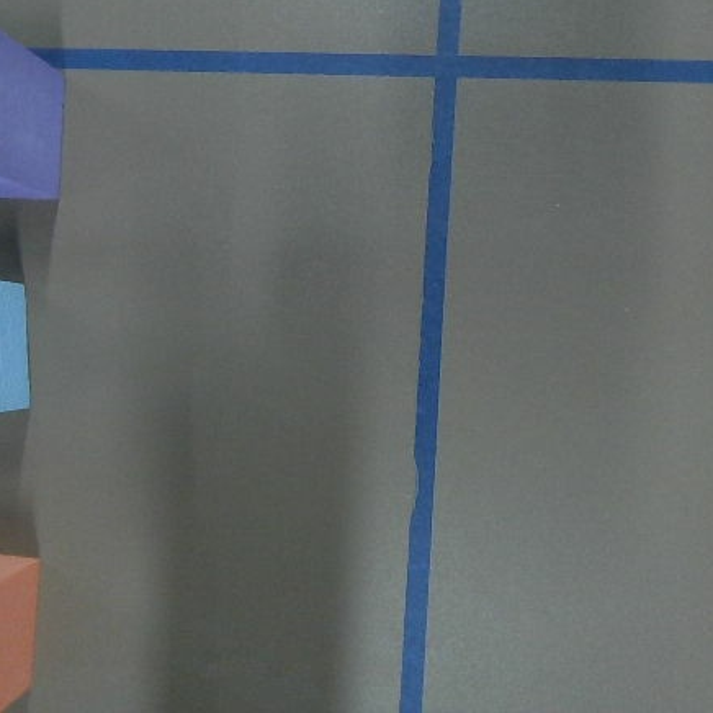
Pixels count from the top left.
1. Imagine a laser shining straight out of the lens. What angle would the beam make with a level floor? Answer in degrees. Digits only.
85
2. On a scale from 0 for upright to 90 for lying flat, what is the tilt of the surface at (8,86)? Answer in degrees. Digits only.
0
